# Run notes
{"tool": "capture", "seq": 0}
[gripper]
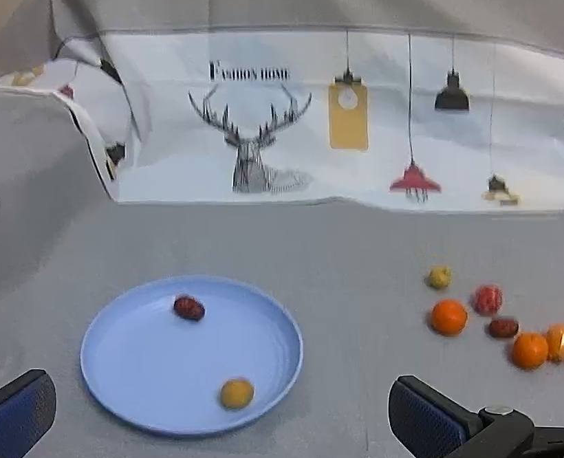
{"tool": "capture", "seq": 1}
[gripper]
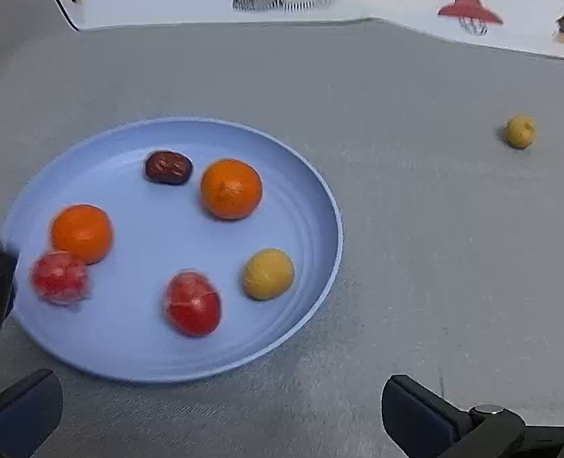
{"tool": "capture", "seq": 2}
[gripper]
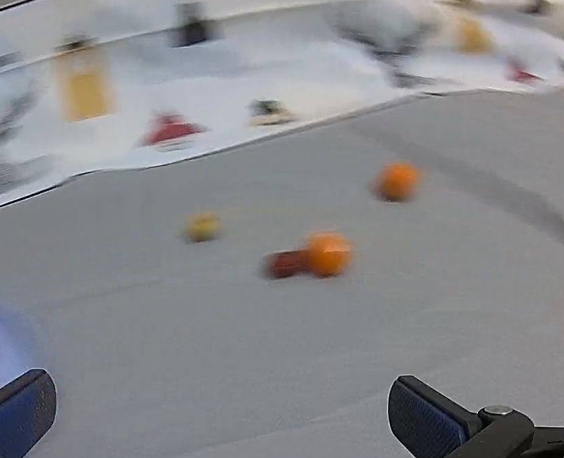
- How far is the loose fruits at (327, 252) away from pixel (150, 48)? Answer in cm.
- Around 42.7 centimeters.
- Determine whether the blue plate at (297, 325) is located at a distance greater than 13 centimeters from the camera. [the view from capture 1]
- Yes.
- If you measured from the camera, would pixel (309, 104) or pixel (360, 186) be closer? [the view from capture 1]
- That's pixel (360, 186).
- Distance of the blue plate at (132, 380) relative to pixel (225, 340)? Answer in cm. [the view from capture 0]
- Around 9.8 centimeters, point to point.
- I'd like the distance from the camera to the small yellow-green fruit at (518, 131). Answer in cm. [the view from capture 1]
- It's roughly 38.7 centimeters from the lens.
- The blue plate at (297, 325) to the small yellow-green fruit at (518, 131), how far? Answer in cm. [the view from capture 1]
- The distance is about 26.6 centimeters.
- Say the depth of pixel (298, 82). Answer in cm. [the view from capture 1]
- About 43.9 centimeters from the camera.
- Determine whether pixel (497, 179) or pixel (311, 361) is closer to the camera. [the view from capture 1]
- Pixel (311, 361) is in front.
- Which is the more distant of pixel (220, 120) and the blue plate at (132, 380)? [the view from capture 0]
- The farther one is pixel (220, 120).
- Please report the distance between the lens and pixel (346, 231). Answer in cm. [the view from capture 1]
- Maybe 32.5 centimeters.
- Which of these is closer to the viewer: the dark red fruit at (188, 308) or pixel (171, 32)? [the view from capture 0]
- Should be the dark red fruit at (188, 308).
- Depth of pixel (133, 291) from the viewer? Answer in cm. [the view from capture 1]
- The camera is 28.3 centimeters from pixel (133, 291).
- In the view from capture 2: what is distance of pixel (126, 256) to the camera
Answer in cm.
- I'd estimate 47.8 centimeters.
